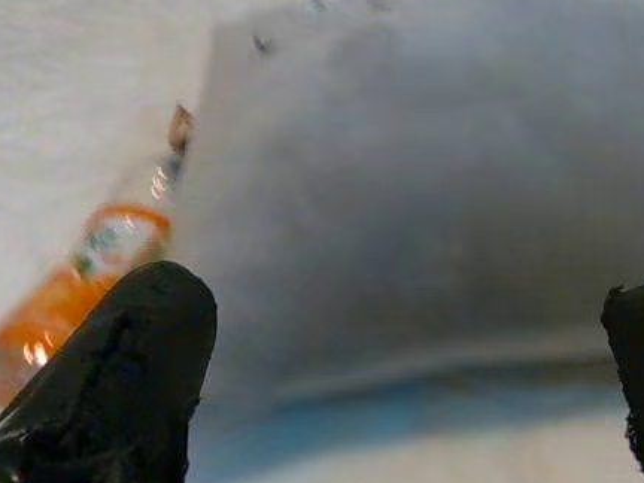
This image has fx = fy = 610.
distant one of the bottle @ column 76, row 281, pixel column 196, row 368 - The bottle @ column 76, row 281
distance camera to the grey pillow @ column 486, row 178 - 18.6 centimetres
pixel column 516, row 327 z-depth - 19.5 centimetres
pixel column 273, row 304 distance from viewpoint - 19.6 centimetres
